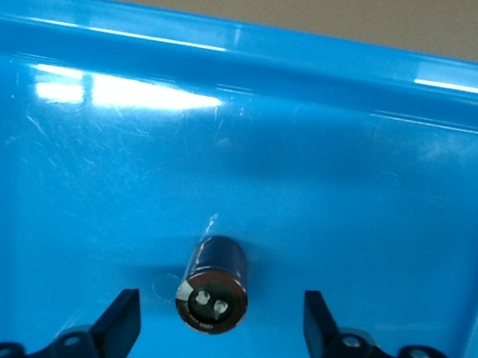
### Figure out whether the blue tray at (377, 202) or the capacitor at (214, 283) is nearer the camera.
Going with the capacitor.

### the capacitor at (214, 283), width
Something like 2.9 centimeters.

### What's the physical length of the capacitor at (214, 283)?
Around 4.8 centimeters, longest side.

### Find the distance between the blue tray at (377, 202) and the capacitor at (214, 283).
9.4 centimeters

